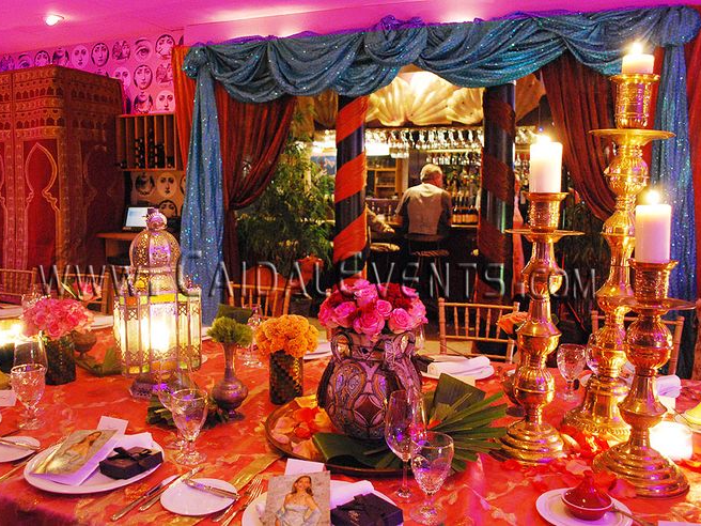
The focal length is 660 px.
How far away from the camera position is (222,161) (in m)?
5.47

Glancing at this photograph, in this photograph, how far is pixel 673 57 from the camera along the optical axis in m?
4.15

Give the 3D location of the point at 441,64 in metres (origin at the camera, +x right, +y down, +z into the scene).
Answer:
(0.64, -1.39, 4.60)

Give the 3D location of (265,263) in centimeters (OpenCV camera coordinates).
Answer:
(-78, 1, 600)

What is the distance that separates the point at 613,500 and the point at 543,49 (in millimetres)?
3666

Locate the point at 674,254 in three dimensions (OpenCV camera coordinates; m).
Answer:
(2.10, -0.05, 4.26)

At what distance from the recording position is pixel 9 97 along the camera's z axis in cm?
615

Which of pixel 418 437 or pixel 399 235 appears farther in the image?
pixel 399 235

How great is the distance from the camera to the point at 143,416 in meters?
1.85

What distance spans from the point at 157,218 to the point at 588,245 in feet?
13.5

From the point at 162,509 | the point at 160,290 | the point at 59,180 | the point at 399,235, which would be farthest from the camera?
the point at 399,235

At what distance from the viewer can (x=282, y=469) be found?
1.54 metres

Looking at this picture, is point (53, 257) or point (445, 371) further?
point (53, 257)

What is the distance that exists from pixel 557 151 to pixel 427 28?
327 cm

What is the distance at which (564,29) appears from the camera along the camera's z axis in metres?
4.32

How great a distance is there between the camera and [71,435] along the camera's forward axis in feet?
5.18

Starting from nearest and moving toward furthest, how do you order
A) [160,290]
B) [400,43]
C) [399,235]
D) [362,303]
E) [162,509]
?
[162,509]
[362,303]
[160,290]
[400,43]
[399,235]

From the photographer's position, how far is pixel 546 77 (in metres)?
4.54

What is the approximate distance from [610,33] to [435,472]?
3.81 m

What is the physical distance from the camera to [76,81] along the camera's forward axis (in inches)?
234

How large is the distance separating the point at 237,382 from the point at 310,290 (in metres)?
4.70

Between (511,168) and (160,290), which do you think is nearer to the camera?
(160,290)

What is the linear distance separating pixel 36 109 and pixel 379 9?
3295mm
